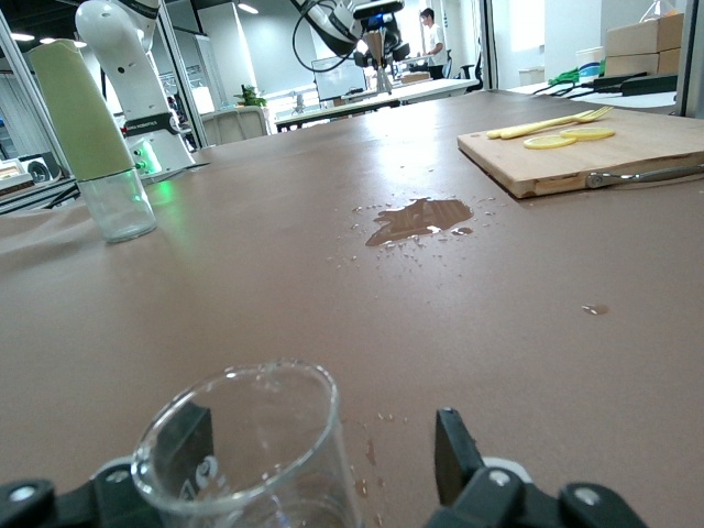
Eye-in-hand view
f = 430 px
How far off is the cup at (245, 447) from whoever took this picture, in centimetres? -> That's 14 centimetres.
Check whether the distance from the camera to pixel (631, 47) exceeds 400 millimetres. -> yes
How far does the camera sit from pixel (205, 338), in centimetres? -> Maybe 27 centimetres.
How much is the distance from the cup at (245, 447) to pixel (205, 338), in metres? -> Around 0.14 metres.
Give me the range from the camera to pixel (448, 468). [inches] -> Somewhere near 5 inches.
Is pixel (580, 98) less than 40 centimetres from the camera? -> no
